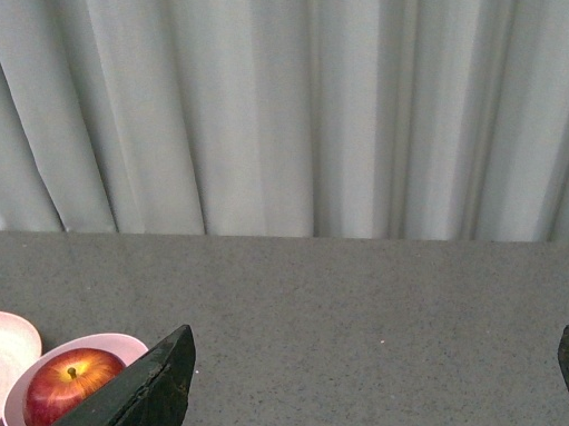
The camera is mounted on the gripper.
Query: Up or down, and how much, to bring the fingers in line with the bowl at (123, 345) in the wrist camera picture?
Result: Down 251 millimetres.
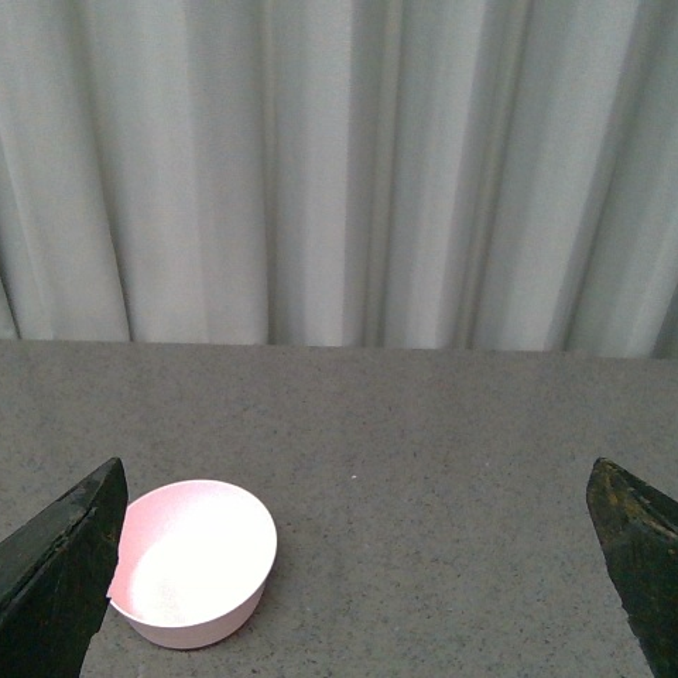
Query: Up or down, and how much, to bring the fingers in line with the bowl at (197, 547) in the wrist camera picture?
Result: Down 287 millimetres.
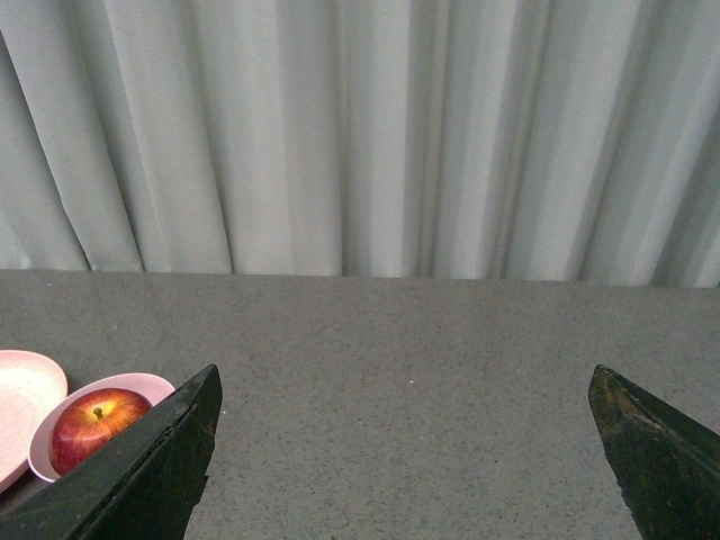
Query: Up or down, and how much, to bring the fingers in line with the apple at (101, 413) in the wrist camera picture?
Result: Down 214 millimetres.
